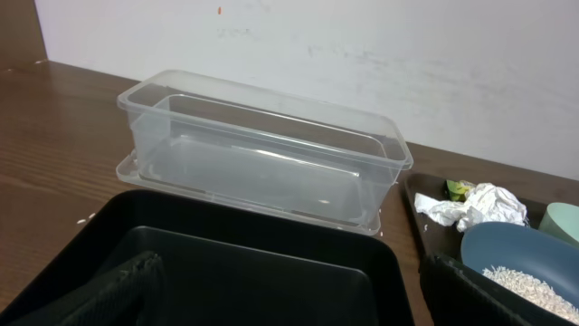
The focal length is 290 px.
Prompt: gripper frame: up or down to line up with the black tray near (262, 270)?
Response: Down.

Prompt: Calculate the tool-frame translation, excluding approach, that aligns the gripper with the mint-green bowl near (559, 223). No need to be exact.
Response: Right by 34 centimetres / down by 16 centimetres.

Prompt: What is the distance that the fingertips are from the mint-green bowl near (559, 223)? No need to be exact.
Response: 43 centimetres.

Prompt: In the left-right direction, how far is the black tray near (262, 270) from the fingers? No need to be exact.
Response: Left by 3 centimetres.

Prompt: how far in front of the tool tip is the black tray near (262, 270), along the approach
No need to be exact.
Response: 14 centimetres.

